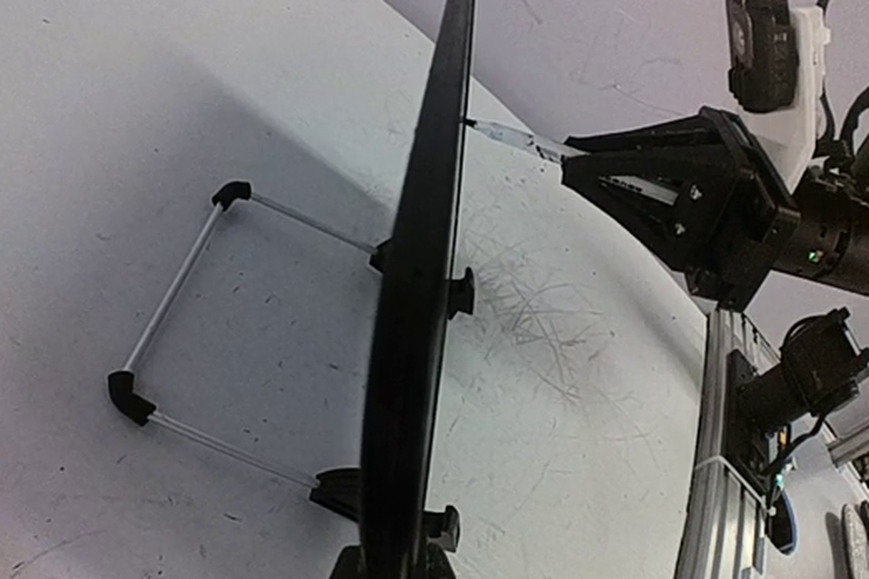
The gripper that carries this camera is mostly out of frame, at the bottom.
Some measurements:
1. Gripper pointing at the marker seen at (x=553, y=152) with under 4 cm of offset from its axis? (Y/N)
N.
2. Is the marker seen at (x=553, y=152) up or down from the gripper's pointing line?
up
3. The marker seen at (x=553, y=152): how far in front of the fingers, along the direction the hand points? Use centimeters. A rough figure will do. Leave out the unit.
19
